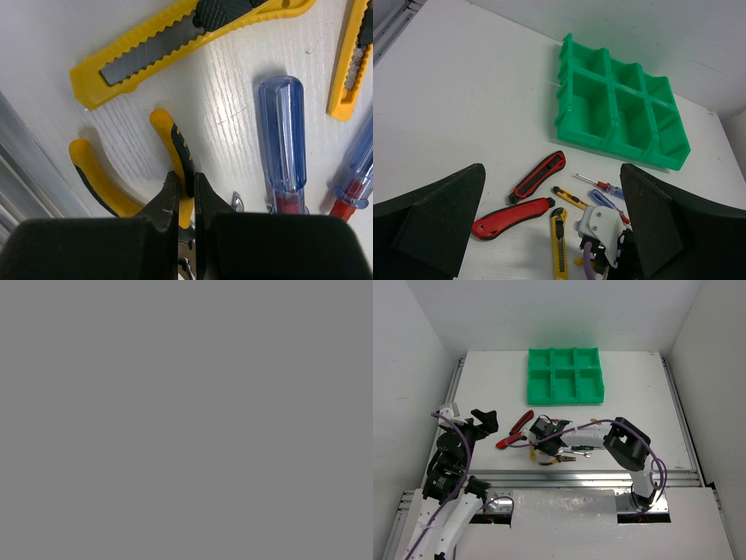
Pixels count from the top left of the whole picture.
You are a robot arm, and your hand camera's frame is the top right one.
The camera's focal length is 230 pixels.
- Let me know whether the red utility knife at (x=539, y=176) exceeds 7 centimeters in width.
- No.
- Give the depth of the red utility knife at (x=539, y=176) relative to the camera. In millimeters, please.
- 441 millimeters.
